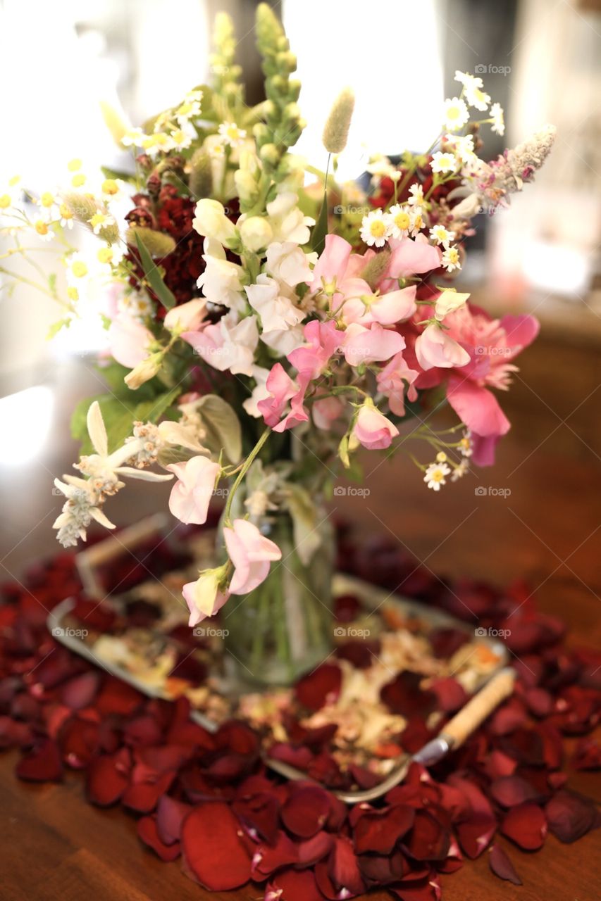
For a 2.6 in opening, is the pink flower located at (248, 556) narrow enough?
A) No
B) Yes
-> B
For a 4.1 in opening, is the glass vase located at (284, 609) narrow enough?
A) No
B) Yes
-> B
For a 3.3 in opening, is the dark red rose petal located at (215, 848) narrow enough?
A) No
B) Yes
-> B
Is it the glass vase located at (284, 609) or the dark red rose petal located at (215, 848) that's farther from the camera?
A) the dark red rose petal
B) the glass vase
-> B
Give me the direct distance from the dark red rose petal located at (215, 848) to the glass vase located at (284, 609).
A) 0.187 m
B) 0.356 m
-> A
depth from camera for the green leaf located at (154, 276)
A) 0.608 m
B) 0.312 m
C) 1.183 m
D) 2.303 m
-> A
